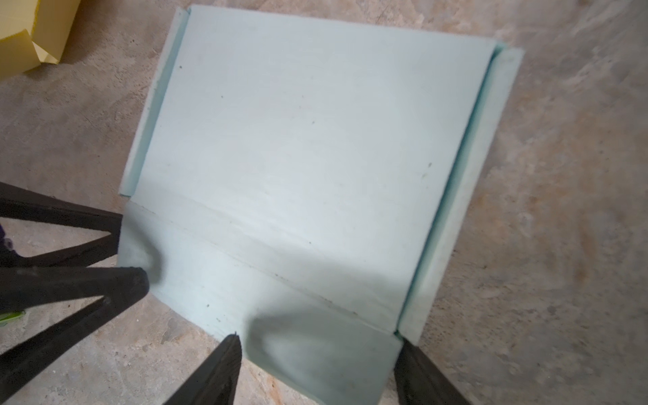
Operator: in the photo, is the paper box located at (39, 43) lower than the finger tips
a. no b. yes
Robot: a. no
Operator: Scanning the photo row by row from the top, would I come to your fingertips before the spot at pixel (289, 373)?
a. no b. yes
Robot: b. yes
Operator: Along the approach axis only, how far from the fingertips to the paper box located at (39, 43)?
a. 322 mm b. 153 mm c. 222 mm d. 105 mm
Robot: b. 153 mm
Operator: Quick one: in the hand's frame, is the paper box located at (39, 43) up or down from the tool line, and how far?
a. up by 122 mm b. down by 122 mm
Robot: a. up by 122 mm
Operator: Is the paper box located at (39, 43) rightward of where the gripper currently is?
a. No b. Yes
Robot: a. No
